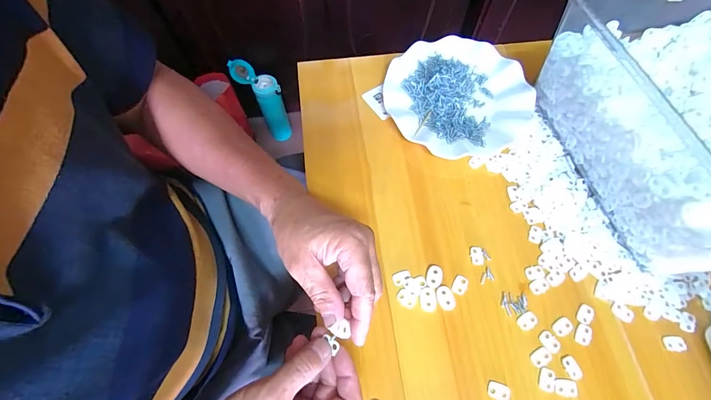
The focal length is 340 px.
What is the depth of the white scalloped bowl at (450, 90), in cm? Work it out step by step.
Opposite edges: (382, 97), (536, 97)
Real span ≈ 19.7 cm
Span in pixels = 536 - 382 = 154 px
Depth = focal length · real span / span in pixels = 340 · 19.7 / 154 = 43.5 cm
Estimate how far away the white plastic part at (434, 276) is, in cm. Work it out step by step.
Opposite edges: (434, 264), (434, 288)
Real span ≈ 2.5 cm
Span in pixels = 288 - 264 = 24 px
Depth = focal length · real span / span in pixels = 340 · 2.5 / 24 = 35.4 cm
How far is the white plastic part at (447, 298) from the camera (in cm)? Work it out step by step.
Opposite edges: (445, 286), (445, 310)
Real span ≈ 2.5 cm
Span in pixels = 310 - 286 = 24 px
Depth = focal length · real span / span in pixels = 340 · 2.5 / 24 = 35.4 cm
